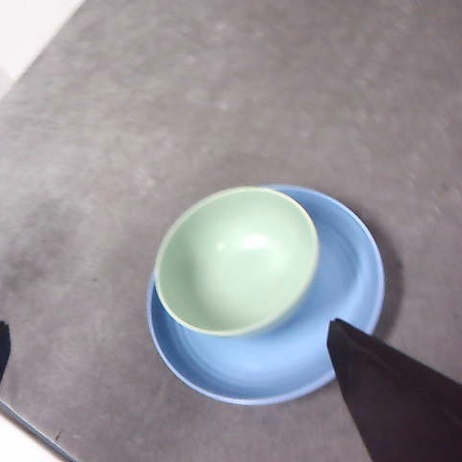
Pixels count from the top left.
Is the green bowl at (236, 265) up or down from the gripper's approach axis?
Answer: down
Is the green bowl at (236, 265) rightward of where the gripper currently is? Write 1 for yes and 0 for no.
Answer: 1
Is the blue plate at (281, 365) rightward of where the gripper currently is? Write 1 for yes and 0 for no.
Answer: 1
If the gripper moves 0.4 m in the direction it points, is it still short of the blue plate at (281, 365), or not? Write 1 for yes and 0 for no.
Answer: 0
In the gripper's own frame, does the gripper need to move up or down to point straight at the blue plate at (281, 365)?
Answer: down
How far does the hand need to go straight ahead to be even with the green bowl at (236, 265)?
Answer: roughly 26.3 cm
